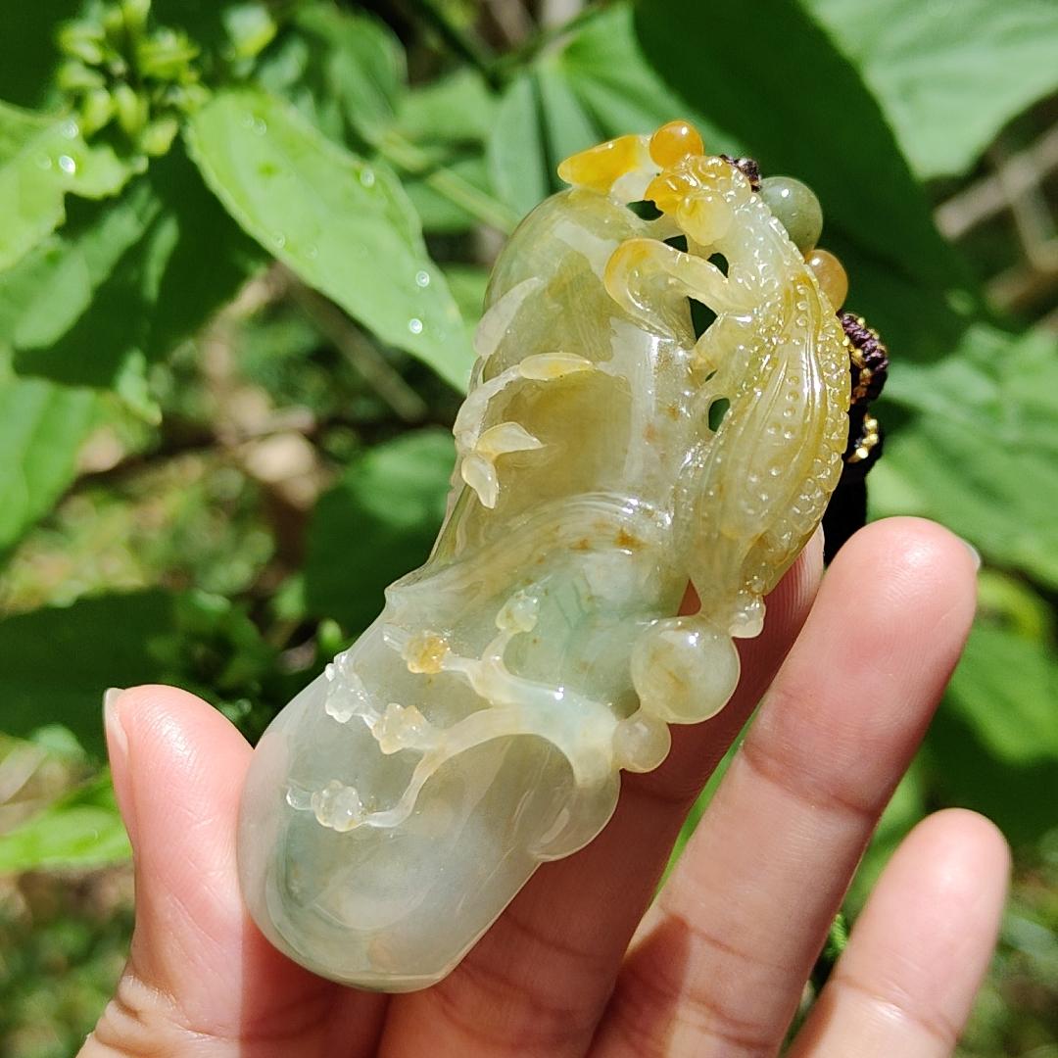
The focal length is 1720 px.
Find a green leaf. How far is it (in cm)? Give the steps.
Position in the image: (331, 223)
Opposite edges: (211, 103), (468, 359)
Apparent span = √((468 - 211)² + (359 - 103)²) = 363 px
Physical span ≈ 5.0 cm
Distance = focal length × physical span / apparent span = 1720 × 5.0 / 363 = 23.7 cm
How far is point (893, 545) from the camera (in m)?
0.239
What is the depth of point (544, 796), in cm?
22.1
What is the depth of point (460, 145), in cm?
33.0
